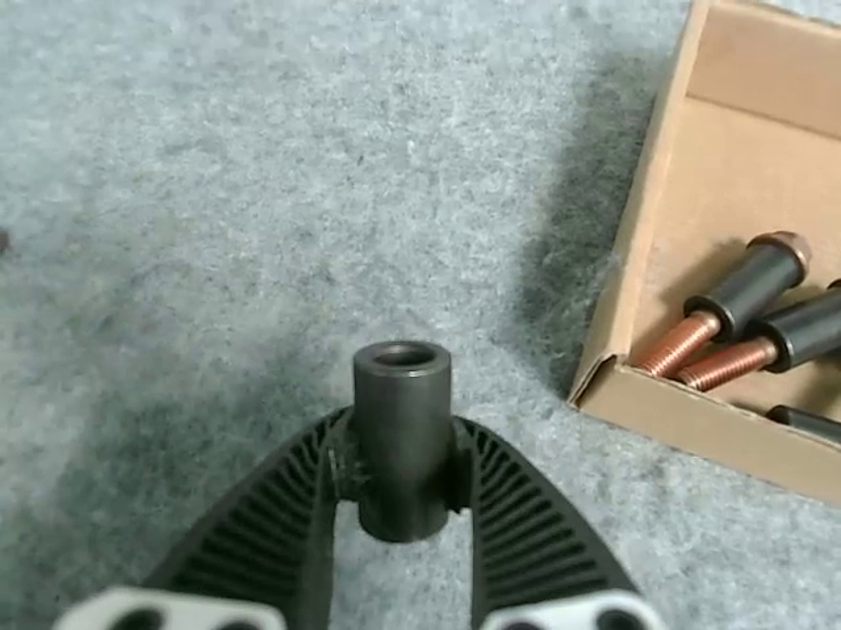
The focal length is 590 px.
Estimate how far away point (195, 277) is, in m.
0.185
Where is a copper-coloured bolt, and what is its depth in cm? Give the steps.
Location: (772, 268)
Endpoints: (709, 291), (743, 328)
Span in the image = √((743 − 709)² + (328 − 291)²) = 50 px
Physical span ≈ 1.4 cm
Depth = focal length × physical span ÷ span in the image = 590 × 1.4 ÷ 50 = 16.5 cm
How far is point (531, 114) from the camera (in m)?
0.228
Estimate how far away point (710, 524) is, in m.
0.157
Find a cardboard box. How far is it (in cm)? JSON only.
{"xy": [740, 163], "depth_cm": 21.9}
